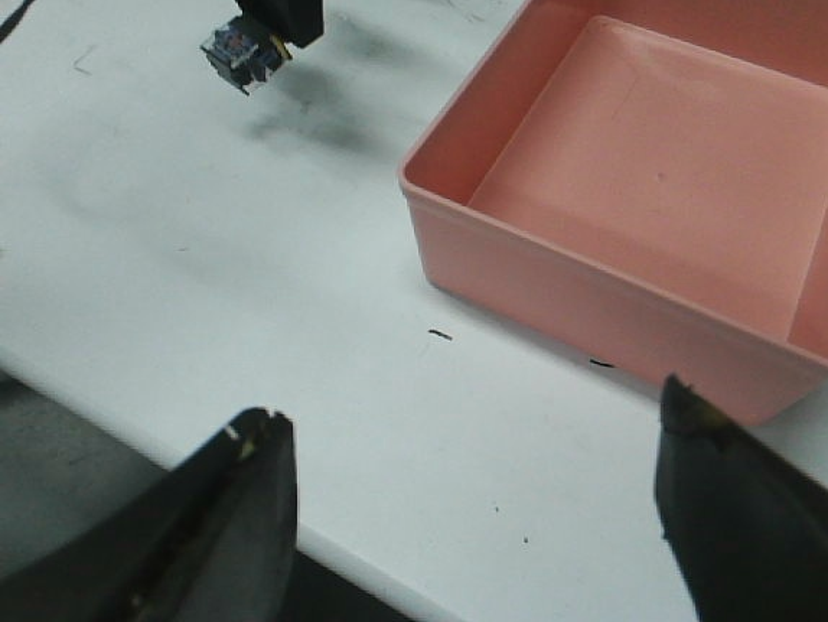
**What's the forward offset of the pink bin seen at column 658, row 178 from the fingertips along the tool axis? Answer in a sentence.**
Measured along the approach axis, the fingertips are short of the pink bin seen at column 658, row 178 by 15.3 in.

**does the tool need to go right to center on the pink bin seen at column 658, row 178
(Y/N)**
Y.

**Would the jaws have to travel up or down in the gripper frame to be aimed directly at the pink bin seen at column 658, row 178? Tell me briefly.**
Move the gripper down.

